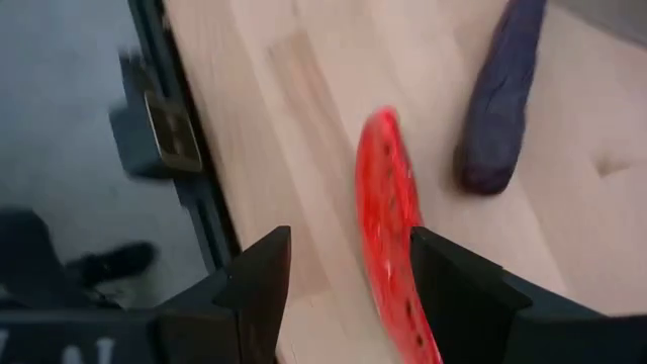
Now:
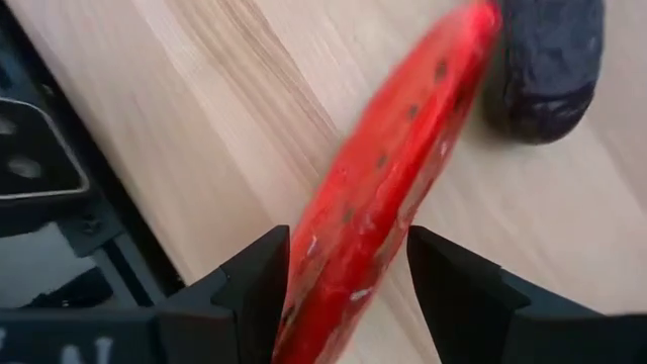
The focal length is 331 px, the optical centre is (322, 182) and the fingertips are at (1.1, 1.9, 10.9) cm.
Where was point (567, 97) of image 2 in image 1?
[496, 171]
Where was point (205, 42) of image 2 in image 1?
[288, 95]
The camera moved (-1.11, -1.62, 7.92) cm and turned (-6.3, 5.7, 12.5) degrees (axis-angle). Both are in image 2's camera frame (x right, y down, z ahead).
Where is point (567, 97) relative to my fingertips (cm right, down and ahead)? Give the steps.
Match in image 1: (496, 171)
Lens distortion: small
With the camera's turn undone = (496, 171) rotated by (6.3, -5.7, -12.5) degrees = (448, 103)
Disparity in x = 448 - 567 = -119 px
Pixels from centre = 448 - 322 = 126 px
Depth = (focal length · move right - pixels from centre · move ahead) / disparity = (331 · (-1.11) - 126 · 7.92) / (-119) = (-367.41 - 997.92) / (-119) = -1365.33 / (-119) = 11.5 cm
Right of the camera ≈ 8.7 cm
Down from the camera ≈ -2.9 cm
Offset = (right, down, depth) - fingertips = (8.7, -2.9, 11.5) - (1.1, 1.9, 10.9) = (7.6, -4.8, 0.6) cm
Between the fingers? no
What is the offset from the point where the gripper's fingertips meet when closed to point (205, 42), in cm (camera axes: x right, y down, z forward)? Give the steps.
Match in image 1: (288, 95)
Lens distortion: small
With the camera's turn undone = (288, 95) rotated by (6.3, -5.7, -12.5) degrees = (229, 67)
Disparity in y = 67 - 42 = 25 px
Pixels from centre = 67 - 182 = -115 px
Depth = (focal length · move down - pixels from centre · move ahead) / disparity = (331 · (-1.62) - (-115) · 7.92) / 25 = (-536.22 - (-910.8)) / 25 = 374.58 / 25 = 15.0 cm
Right of the camera = (x - centre x) · depth / focal length = (205 - 322) · 15.0 / 331 = -5.3 cm
Down from the camera = (y - centre y) · depth / focal length = (42 - 182) · 15.0 / 331 = -6.3 cm
Offset = (right, down, depth) - fingertips = (-5.3, -6.3, 15.0) - (1.1, 1.9, 10.9) = (-6.4, -8.2, 4.1) cm
Between the fingers? no
